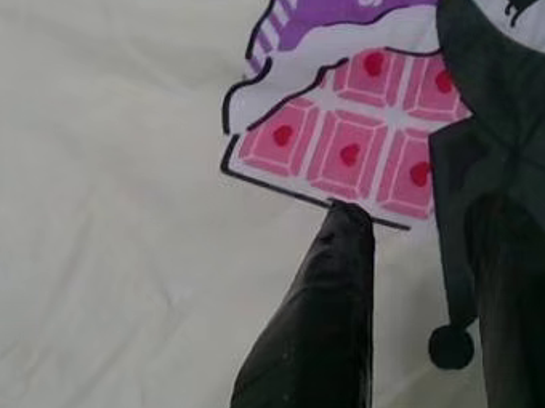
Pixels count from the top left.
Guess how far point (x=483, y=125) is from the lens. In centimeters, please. Roughly 23.3 cm from the viewpoint.
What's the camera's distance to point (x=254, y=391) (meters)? Somewhere near 0.073 m.
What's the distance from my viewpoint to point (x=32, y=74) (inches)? Around 11.2 in.
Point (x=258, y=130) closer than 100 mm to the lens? no
